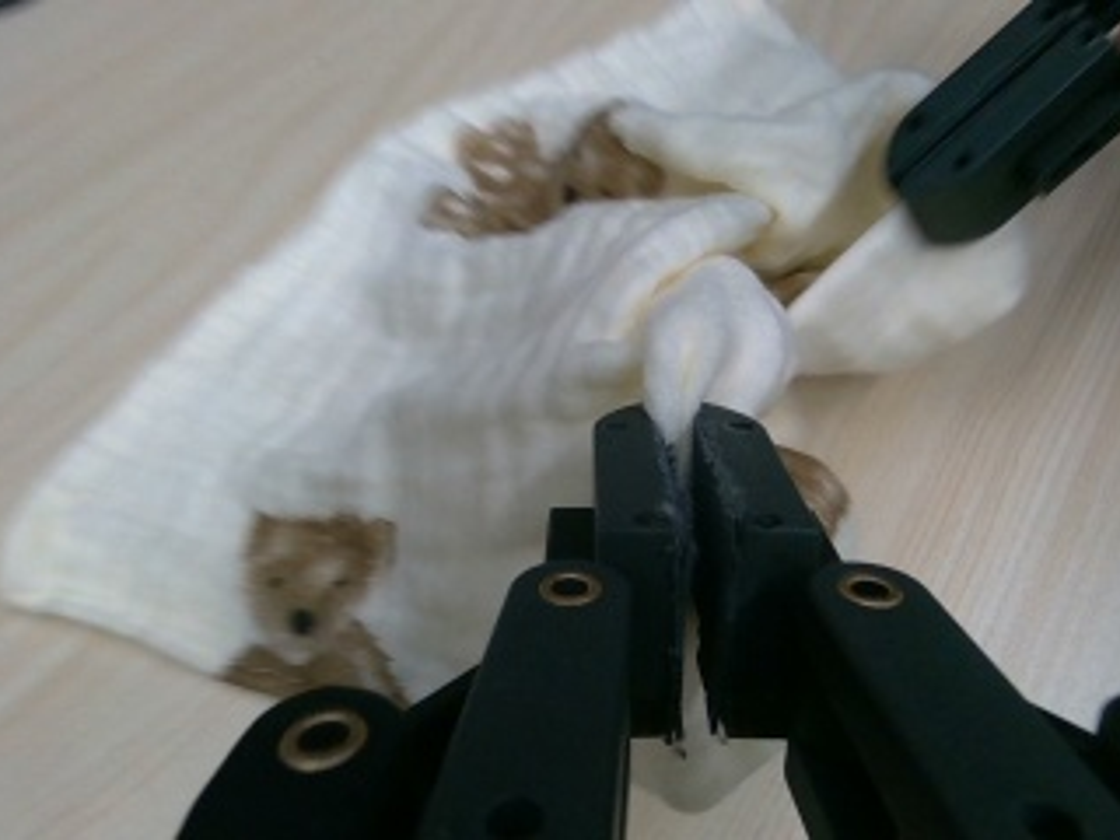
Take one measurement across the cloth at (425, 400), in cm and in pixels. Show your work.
Physical size ≈ 20.5 cm
Opposite edges: (90, 622), (917, 77)
Size in pixels = √((917 - 90)² + (622 - 77)²) = 990 px
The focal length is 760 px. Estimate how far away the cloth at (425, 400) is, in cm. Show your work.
Depth = focal length × physical size / size in pixels = 760 × 20.5 / 990 = 15.7 cm
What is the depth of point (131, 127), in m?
0.231
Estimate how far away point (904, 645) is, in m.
0.062
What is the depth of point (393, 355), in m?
0.191
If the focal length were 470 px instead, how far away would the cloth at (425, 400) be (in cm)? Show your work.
Depth = focal length × physical size / size in pixels = 470 × 20.5 / 990 = 9.7 cm
